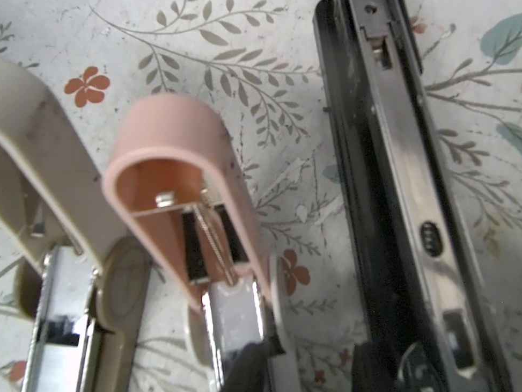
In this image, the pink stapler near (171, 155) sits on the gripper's left.
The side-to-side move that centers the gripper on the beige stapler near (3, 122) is 2.3 inches left.
